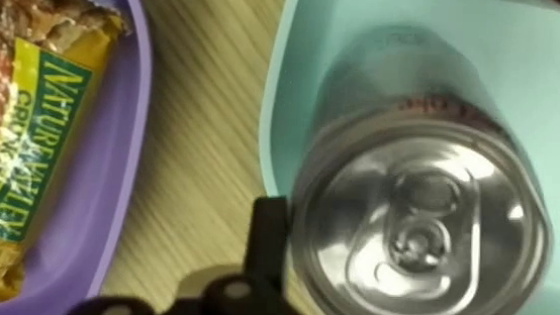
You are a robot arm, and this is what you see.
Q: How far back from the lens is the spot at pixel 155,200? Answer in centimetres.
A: Estimated at 27.3 centimetres.
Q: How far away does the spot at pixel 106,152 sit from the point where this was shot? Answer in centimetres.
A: Roughly 26.4 centimetres from the viewpoint.
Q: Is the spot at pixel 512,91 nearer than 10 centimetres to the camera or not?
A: no
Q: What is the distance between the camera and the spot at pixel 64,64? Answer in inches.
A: Depth: 9.1 inches.
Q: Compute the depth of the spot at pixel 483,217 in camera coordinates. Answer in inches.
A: 5.8 inches or so.
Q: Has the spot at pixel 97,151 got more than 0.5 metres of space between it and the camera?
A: no
